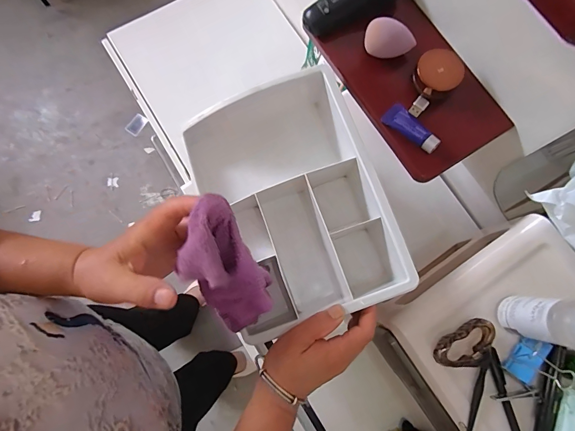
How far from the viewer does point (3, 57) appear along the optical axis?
158.2 centimetres

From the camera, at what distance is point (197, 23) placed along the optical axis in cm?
97.7

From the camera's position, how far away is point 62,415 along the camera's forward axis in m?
0.242

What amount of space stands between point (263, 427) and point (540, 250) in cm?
35.8

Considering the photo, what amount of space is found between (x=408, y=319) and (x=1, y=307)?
0.379 meters

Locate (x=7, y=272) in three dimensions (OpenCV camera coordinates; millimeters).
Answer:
(-229, 47, 302)

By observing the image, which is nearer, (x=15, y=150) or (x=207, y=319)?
(x=207, y=319)

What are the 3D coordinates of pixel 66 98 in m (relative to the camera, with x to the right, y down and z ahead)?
(-0.912, -0.486, 1.517)

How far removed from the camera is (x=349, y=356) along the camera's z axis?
341mm

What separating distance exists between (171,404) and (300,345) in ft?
0.759

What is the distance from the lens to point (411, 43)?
400mm

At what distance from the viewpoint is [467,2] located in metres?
0.392

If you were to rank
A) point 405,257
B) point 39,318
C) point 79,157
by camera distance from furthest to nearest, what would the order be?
point 79,157
point 405,257
point 39,318

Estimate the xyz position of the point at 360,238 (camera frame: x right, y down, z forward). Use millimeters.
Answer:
(92, 29, 444)

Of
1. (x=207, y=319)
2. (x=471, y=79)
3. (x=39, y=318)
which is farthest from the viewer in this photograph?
(x=207, y=319)

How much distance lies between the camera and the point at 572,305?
12.05 inches

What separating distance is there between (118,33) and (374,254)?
887mm

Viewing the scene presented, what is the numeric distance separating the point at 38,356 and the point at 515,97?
1.613 ft

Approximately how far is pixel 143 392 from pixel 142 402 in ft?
0.050

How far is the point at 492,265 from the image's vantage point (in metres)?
0.407

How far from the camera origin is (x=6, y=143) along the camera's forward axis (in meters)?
1.468

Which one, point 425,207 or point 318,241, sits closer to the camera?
point 318,241

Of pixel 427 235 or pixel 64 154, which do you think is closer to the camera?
pixel 427 235
